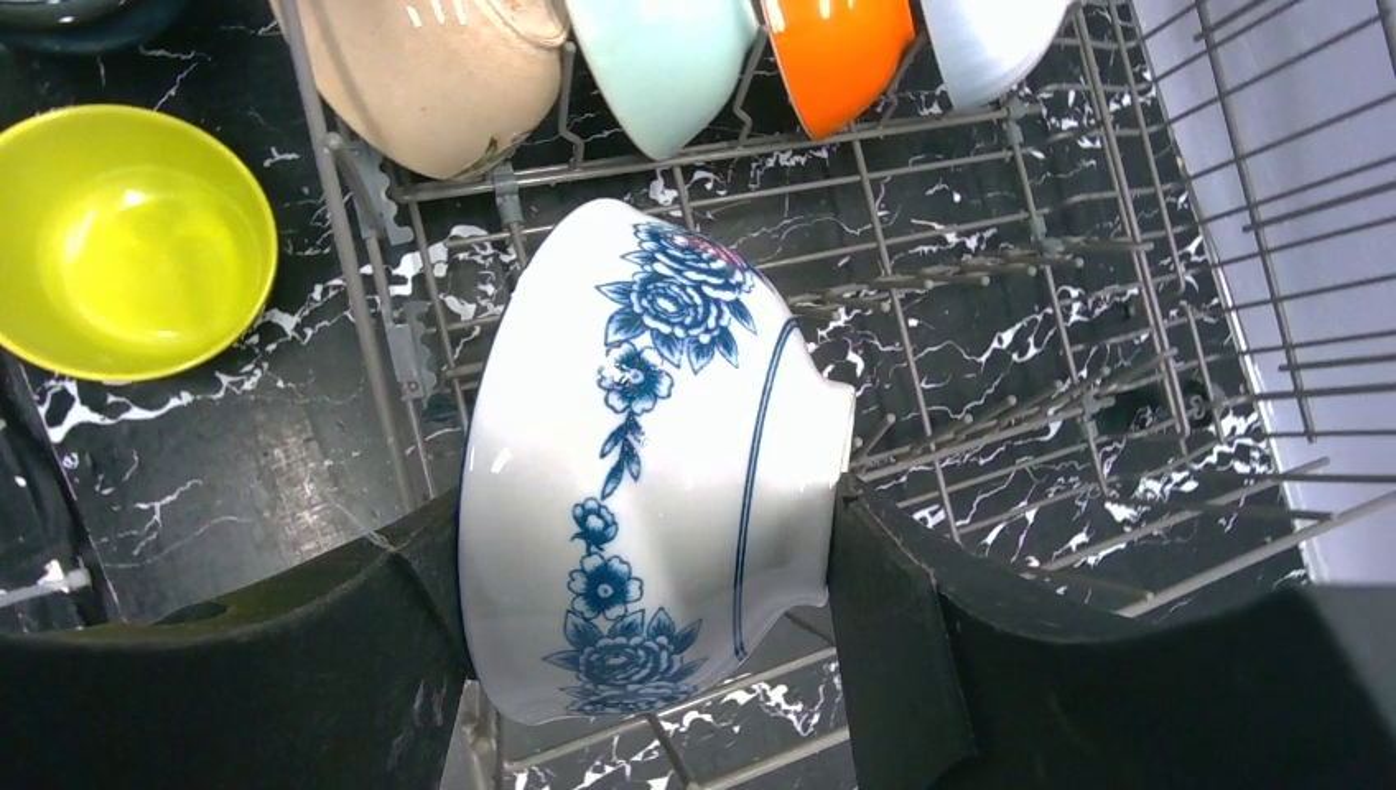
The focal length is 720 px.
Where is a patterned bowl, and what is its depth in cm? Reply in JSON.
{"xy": [660, 427], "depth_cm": 11.6}
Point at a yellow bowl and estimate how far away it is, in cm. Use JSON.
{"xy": [137, 226], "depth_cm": 32.4}
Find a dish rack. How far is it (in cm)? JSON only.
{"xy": [1059, 415], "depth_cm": 46.7}
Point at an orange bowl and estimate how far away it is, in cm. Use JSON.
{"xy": [840, 40], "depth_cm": 31.4}
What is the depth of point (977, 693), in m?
0.068
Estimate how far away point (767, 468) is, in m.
0.127
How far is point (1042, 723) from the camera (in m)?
0.057
